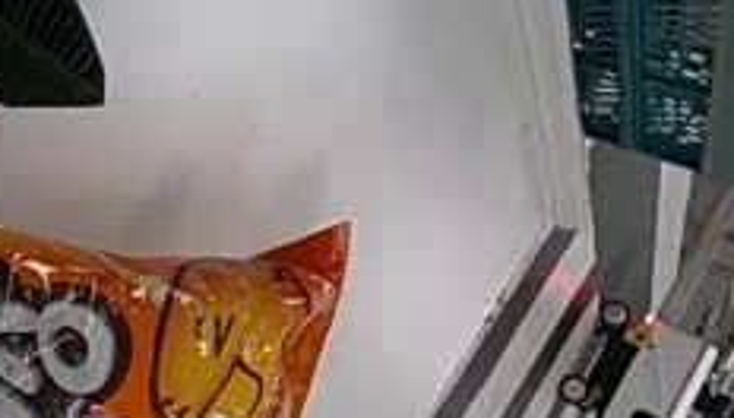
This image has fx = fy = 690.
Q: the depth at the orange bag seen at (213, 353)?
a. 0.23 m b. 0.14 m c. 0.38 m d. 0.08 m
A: a. 0.23 m
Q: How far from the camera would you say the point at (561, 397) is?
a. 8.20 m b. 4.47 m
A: b. 4.47 m
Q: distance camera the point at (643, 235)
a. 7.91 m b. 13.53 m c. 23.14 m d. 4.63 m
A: d. 4.63 m
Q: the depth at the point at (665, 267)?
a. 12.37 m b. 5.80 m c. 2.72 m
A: b. 5.80 m
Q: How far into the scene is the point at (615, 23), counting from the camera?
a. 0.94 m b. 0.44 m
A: b. 0.44 m
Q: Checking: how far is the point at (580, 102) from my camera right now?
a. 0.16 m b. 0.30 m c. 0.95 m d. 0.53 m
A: d. 0.53 m
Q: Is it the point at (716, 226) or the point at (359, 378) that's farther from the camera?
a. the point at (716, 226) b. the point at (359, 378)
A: a. the point at (716, 226)
